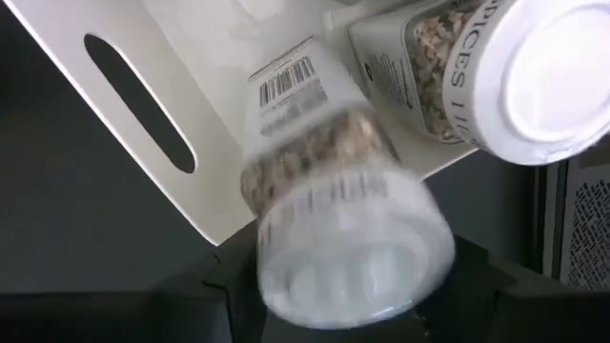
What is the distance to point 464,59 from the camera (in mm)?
73

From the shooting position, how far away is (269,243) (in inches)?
2.67

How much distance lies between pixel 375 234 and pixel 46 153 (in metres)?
0.207

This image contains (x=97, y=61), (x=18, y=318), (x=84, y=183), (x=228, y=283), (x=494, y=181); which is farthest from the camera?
(x=494, y=181)

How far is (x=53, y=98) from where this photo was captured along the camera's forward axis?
0.555 feet

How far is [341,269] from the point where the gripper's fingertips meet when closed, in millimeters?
42

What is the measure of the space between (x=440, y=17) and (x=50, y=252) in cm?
26.2

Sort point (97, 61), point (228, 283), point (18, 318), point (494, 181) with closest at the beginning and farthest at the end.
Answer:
point (18, 318) < point (228, 283) < point (97, 61) < point (494, 181)

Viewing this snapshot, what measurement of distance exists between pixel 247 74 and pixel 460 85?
0.398 ft

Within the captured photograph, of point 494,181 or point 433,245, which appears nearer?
point 433,245

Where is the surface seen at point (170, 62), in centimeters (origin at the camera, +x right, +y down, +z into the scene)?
(-6.8, -5.6, 15.5)

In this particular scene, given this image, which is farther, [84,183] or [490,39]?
[84,183]

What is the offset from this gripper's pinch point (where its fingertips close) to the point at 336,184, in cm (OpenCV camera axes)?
(-0.4, -1.6, -4.3)

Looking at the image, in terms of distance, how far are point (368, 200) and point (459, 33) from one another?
0.157ft

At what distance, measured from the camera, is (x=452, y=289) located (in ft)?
0.230

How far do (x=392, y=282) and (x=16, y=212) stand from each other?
0.781 ft

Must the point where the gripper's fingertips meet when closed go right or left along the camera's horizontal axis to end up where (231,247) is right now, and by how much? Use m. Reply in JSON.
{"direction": "left", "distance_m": 0.029}

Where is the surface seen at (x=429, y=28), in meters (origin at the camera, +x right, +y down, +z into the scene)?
(0.034, -0.040, 0.084)

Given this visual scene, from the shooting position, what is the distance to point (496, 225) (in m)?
0.227

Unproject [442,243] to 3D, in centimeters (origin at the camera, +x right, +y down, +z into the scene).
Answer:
(2.9, 1.5, 6.6)

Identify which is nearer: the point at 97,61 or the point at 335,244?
the point at 335,244

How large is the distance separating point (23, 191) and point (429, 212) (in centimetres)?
23.6

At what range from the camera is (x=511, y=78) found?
0.226 feet

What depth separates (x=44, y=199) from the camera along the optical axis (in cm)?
19.2

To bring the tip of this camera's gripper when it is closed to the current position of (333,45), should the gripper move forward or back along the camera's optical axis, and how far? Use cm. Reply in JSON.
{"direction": "forward", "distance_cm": 4.9}

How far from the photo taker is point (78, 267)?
21.4 cm

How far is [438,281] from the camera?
2.88 inches
